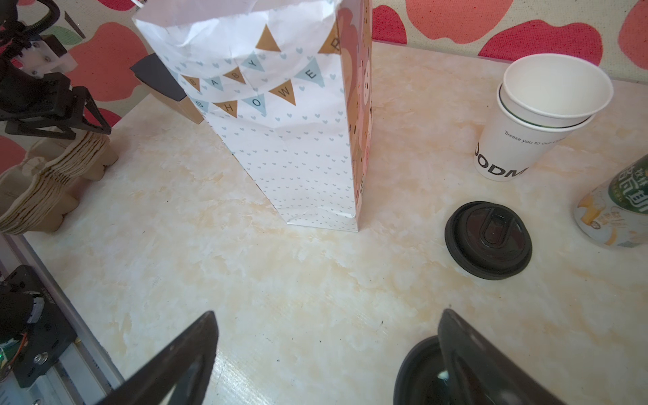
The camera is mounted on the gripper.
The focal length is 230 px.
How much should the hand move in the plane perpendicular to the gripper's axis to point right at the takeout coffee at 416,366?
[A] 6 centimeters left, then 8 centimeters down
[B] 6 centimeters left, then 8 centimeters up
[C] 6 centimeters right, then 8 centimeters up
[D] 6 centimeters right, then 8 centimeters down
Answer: [D]
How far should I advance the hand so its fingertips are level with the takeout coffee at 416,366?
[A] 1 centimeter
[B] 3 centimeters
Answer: [B]
